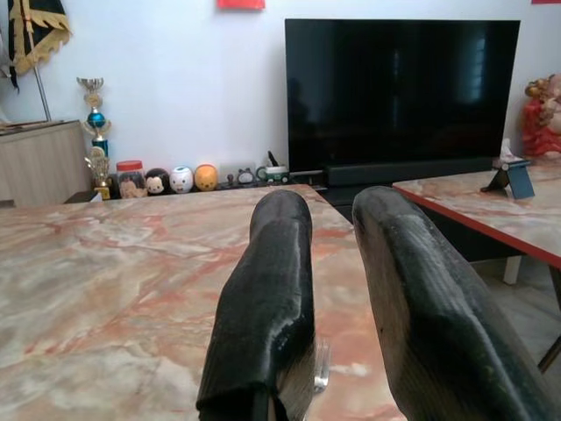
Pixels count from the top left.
Please determine whether point [53, 13] is closer to the camera than point [230, 231].

No

Give me the depth of point [117, 166].

136 centimeters

How far is point [60, 51] from me, looking through this camera?

138 centimeters

Now find how far point [114, 264] is from point [117, 166].

93 centimeters

Could you estimate how far point [350, 396] is from the camera?

29 centimeters

Is point [114, 264] farther from the camera than point [172, 392], or is it the other way around?

Point [114, 264]

